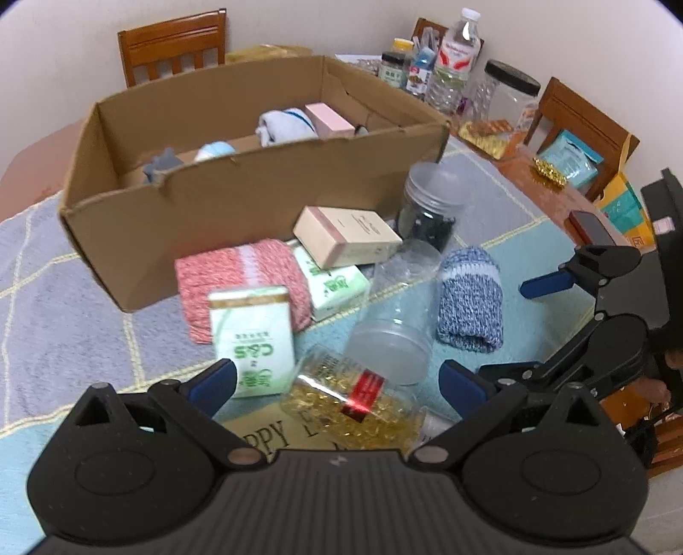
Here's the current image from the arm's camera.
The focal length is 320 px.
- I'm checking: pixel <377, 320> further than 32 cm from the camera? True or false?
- false
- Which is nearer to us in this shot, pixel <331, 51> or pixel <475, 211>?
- pixel <475, 211>
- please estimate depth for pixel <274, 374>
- roughly 17.9 cm
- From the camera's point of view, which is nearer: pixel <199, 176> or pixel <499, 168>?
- pixel <199, 176>
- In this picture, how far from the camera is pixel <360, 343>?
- roughly 17.5 cm
